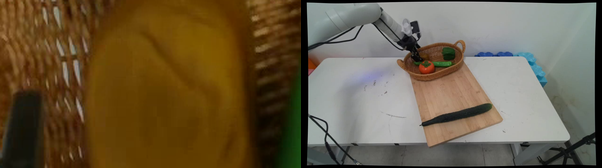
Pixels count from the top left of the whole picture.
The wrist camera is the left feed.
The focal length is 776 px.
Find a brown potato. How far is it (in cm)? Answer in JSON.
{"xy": [175, 101], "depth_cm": 21.7}
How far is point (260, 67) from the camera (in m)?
0.262
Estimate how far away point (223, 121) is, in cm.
21.5
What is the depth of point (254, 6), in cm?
26.4
